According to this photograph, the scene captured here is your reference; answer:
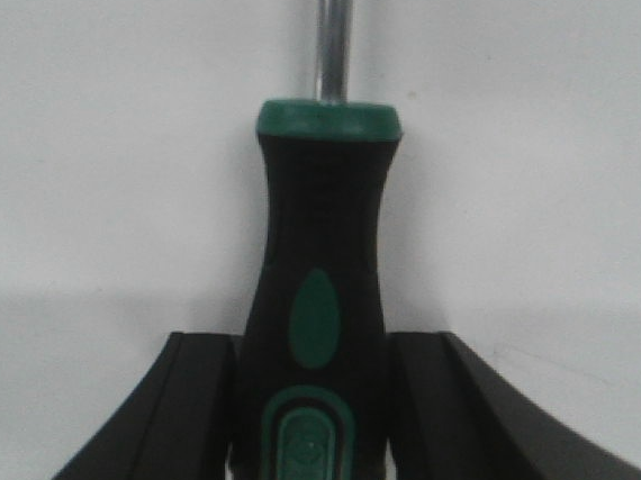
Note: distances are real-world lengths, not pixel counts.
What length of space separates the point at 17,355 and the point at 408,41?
0.107m

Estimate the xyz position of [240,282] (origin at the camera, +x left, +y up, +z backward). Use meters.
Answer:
(0.017, -0.009, -0.120)

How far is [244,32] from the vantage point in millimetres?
109

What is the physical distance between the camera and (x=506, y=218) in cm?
12.1

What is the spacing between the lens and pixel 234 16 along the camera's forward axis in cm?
10.8

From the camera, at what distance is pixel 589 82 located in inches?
4.48

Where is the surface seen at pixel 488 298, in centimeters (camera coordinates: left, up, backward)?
(-3.7, -1.3, -12.3)

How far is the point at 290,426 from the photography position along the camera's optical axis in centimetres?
9.7

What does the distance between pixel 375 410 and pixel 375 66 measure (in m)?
0.066

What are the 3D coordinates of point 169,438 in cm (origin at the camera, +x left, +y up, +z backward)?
(2.1, -2.8, -7.8)

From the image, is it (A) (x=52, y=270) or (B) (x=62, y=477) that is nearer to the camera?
(B) (x=62, y=477)

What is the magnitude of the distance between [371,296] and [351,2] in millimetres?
55

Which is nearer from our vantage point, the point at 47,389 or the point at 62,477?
the point at 62,477

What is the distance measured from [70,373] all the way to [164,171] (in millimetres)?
50

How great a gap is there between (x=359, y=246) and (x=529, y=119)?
48 millimetres

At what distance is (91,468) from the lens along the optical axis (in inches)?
2.79

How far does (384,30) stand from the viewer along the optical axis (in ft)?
0.361

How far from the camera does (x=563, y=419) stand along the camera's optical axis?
0.130m

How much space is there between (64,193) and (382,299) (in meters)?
0.071

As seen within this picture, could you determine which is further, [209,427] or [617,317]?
[617,317]

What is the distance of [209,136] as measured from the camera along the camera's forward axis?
0.114 meters
